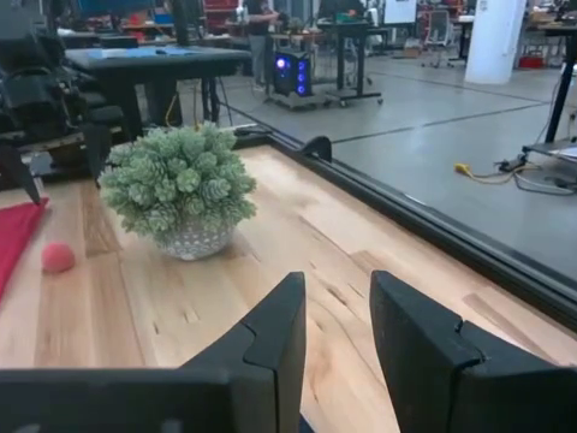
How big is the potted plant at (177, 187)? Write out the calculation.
True size ≈ 13.9 cm
Opposite edges: (151, 129), (208, 254)
Size in the image = √((208 − 151)² + (254 − 129)²) = 137 px
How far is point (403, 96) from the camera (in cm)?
500.9
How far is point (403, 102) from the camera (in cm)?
481.0
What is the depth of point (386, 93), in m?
5.11
